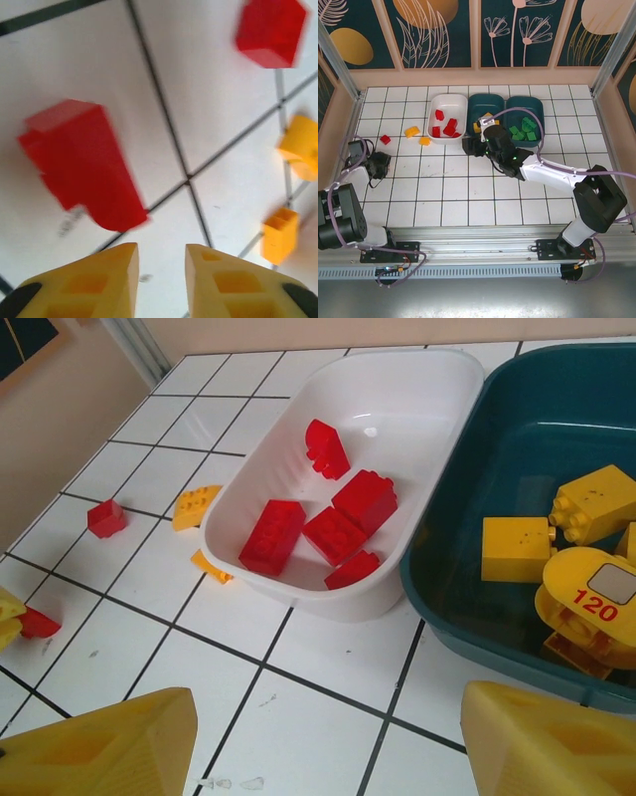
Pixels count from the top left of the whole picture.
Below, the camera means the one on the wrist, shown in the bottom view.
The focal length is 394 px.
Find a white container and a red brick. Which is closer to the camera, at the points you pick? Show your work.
White container: at (328, 602), depth ~ 23.2 cm
Red brick: at (105, 517), depth ~ 41.6 cm
Compare the depths: 23.2 < 41.6
Closer: white container
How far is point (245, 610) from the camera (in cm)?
32.5
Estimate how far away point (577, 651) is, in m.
0.213
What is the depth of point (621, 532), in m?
0.259
